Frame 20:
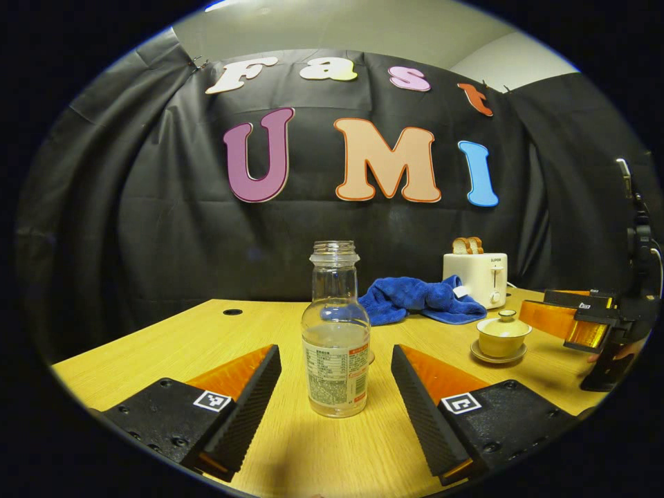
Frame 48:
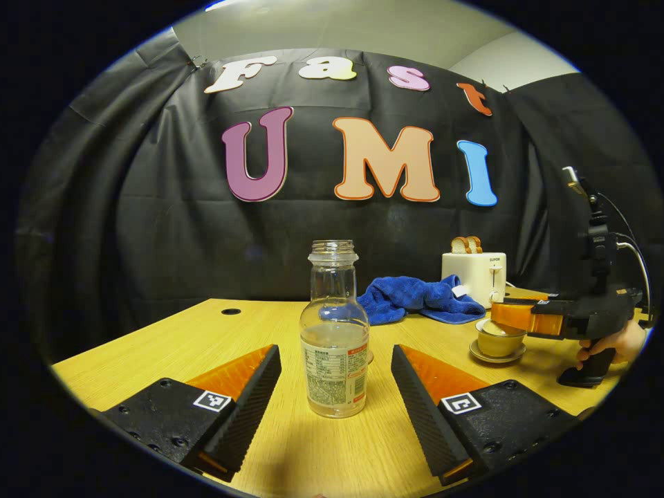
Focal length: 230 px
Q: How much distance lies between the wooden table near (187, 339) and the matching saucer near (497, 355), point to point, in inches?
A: 19.8
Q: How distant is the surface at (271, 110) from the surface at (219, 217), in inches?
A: 18.2
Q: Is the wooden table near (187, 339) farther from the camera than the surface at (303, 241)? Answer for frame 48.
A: no
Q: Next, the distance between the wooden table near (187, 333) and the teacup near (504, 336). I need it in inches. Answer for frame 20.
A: 21.1
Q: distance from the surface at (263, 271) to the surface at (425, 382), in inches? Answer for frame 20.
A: 23.4
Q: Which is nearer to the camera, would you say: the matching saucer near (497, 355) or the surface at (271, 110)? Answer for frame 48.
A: matching saucer near (497, 355)
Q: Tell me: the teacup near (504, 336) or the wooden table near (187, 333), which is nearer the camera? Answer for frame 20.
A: teacup
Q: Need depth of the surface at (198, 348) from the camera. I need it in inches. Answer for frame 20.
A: 11.6
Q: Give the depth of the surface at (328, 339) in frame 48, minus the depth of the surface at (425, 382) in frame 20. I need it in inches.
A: 2.4
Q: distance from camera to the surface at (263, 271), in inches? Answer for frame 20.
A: 24.7
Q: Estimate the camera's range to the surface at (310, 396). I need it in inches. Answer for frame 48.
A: 6.3
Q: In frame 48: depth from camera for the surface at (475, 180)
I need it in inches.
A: 24.5
